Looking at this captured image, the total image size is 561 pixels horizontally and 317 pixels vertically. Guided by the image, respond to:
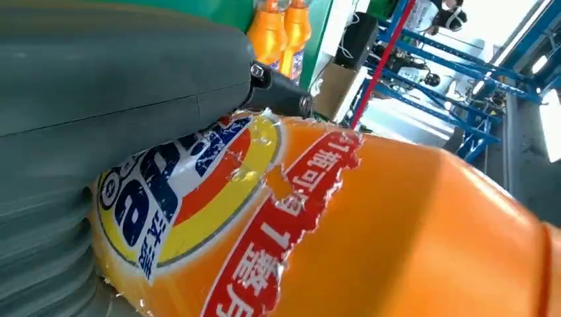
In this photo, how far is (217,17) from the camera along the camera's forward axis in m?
0.44
